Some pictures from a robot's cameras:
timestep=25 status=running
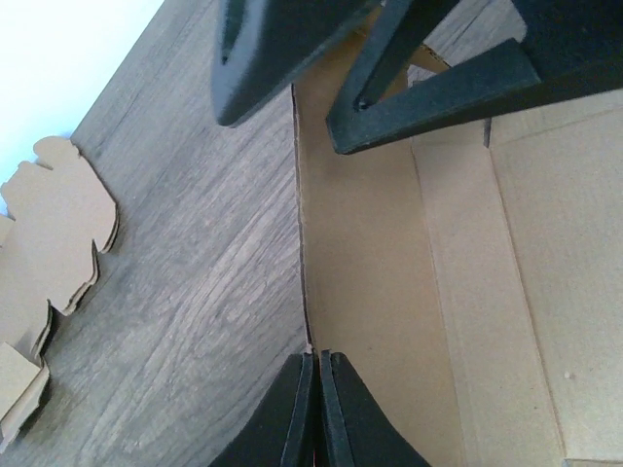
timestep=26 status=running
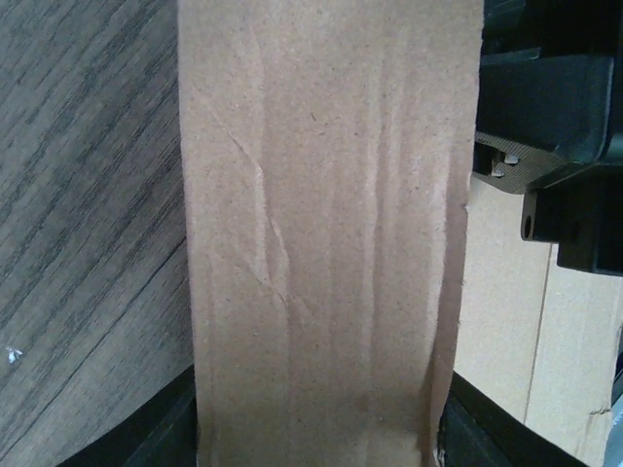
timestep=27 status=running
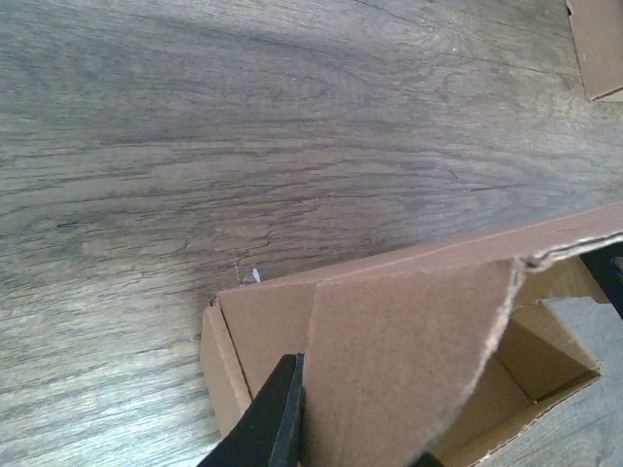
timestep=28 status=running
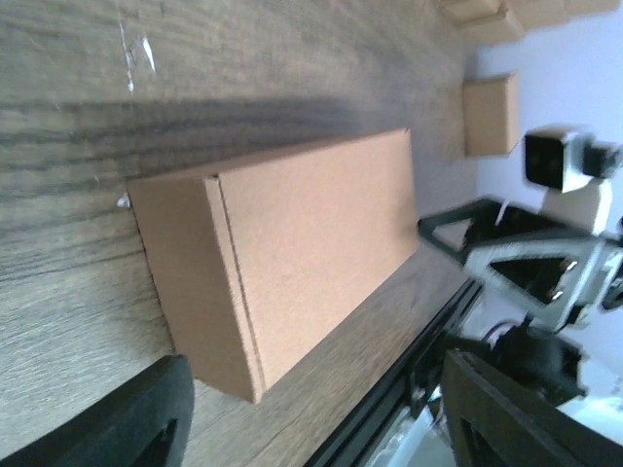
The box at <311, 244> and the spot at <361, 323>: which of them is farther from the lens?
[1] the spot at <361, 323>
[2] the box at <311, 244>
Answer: [1] the spot at <361, 323>
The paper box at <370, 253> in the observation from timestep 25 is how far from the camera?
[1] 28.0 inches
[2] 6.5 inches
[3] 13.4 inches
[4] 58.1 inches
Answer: [2] 6.5 inches
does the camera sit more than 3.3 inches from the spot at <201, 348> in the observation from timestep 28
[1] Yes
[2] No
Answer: [1] Yes
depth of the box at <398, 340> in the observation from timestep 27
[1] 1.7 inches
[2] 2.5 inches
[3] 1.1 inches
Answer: [2] 2.5 inches
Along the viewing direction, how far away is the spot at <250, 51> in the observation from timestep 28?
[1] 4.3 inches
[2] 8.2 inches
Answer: [2] 8.2 inches
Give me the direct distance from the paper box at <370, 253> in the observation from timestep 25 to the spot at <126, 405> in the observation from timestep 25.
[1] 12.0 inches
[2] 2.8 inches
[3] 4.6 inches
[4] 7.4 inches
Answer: [1] 12.0 inches
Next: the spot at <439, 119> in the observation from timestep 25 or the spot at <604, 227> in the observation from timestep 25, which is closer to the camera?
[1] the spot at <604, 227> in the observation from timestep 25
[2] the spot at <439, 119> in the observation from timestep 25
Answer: [2] the spot at <439, 119> in the observation from timestep 25
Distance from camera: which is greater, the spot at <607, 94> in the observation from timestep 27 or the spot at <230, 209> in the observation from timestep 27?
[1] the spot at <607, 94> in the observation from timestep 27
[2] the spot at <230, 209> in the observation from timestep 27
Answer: [1] the spot at <607, 94> in the observation from timestep 27
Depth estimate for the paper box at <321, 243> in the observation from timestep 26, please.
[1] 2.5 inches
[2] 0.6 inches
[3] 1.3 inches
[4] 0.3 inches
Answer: [1] 2.5 inches
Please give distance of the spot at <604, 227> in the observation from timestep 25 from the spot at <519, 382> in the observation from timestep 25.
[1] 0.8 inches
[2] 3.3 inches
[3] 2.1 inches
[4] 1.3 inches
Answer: [2] 3.3 inches
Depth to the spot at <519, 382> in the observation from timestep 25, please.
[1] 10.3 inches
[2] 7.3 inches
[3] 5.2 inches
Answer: [2] 7.3 inches
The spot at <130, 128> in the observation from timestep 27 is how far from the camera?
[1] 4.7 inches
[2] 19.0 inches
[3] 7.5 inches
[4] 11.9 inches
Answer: [3] 7.5 inches
